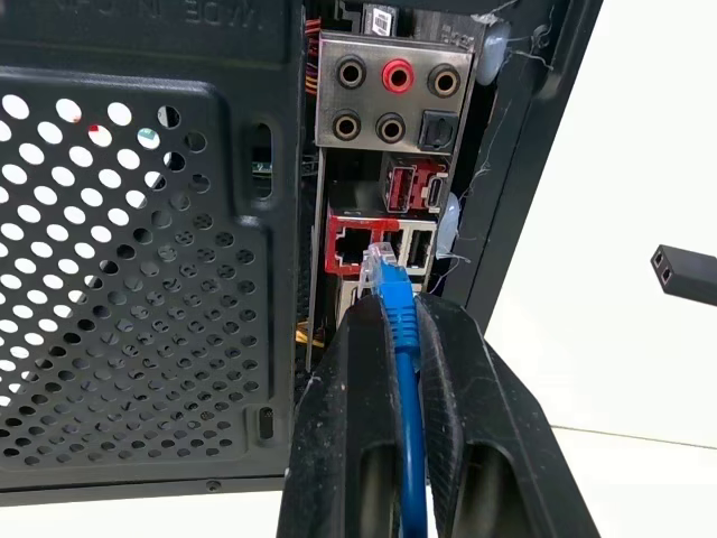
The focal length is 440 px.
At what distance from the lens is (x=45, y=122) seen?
3.97 inches

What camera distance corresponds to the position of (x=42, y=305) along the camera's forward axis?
12.9 centimetres

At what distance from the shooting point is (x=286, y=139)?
0.367 feet

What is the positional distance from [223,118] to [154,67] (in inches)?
0.70

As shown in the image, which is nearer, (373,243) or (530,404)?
(530,404)

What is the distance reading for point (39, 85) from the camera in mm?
96

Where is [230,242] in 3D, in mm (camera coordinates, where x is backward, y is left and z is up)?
(-126, 35, 8)

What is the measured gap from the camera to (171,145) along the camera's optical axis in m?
0.11

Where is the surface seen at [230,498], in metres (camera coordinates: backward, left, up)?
(-0.193, 0.054, -0.101)

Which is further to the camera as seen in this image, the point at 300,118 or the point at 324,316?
the point at 324,316

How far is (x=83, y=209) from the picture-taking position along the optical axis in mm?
115

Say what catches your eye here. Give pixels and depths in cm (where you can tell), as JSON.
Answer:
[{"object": "little clear plug", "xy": [378, 265]}, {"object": "blue ethernet cable", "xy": [407, 416]}, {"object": "red-framed port", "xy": [352, 243], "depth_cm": 13.1}]

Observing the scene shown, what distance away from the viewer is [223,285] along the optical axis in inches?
5.18

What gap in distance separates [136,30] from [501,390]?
0.10 m

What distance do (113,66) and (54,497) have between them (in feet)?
0.58

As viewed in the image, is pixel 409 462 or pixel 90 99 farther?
pixel 90 99

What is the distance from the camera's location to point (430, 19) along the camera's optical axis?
0.391ft

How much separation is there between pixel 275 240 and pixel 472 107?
64mm
